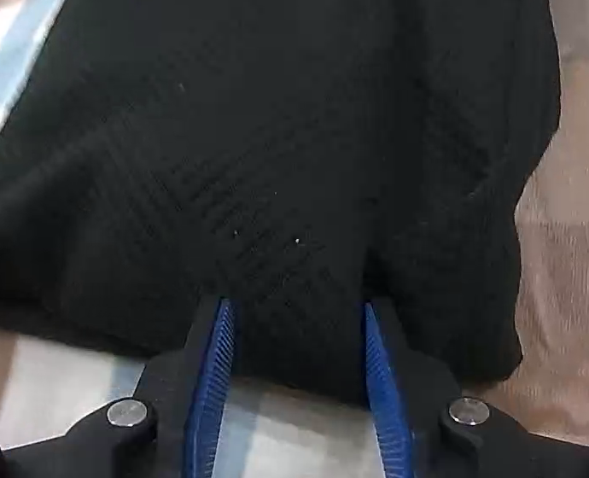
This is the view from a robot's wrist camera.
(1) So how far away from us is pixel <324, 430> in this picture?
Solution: 152 millimeters
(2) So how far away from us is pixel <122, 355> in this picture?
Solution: 193 millimeters
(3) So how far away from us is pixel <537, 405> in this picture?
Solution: 131 millimeters
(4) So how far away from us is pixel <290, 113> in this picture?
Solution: 166 millimeters
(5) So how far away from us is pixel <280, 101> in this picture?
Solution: 171 millimeters
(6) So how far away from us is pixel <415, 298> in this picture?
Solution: 133 millimeters
